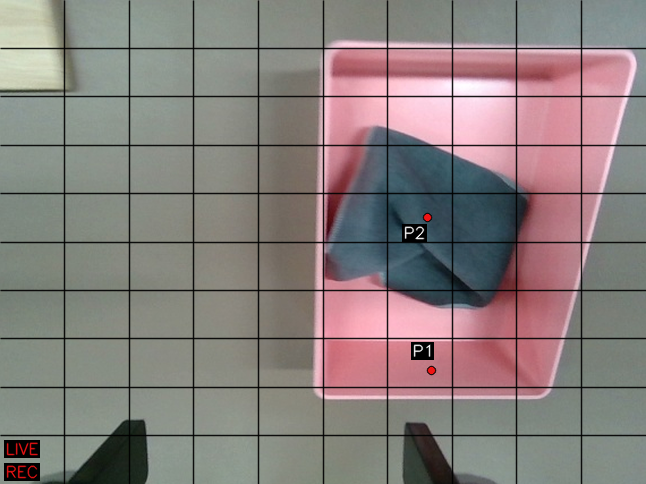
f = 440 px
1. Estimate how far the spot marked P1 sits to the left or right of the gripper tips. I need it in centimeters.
right 14.7 cm
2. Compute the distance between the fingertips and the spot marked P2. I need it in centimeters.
around 33.9 cm
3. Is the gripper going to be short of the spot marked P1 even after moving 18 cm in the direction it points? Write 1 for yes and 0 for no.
1
